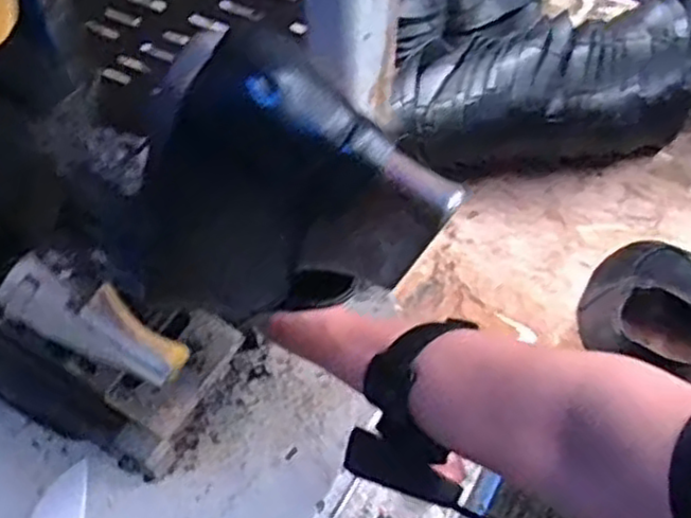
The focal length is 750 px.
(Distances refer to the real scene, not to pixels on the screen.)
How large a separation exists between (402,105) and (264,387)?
0.50m

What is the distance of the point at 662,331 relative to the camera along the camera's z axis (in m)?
0.87

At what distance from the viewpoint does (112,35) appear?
2.291ft

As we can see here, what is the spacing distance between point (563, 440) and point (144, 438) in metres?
0.34

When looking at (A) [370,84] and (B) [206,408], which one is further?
(B) [206,408]

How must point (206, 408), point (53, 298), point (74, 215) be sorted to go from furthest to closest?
point (206, 408) → point (74, 215) → point (53, 298)

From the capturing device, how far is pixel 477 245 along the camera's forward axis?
0.97m

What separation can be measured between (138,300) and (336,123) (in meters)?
0.21

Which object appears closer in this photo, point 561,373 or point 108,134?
point 561,373

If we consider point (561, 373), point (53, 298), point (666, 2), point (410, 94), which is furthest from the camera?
point (666, 2)

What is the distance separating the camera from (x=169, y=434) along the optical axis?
56.5 centimetres

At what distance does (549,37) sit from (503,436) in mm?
766

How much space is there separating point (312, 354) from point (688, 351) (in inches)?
22.26

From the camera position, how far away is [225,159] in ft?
1.13

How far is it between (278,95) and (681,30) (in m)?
0.91

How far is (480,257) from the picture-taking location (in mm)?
964

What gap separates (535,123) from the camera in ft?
3.22

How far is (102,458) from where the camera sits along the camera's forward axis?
57.5 centimetres

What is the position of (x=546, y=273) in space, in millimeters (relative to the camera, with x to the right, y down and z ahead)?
(253, 21, 962)

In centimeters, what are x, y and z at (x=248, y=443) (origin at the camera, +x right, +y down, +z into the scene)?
(-7.8, 14.8, 58.6)

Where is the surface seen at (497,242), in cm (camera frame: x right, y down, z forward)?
(19.4, -1.9, 98.0)

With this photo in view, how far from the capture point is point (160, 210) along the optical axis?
0.39 metres

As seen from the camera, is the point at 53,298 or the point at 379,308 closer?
the point at 53,298
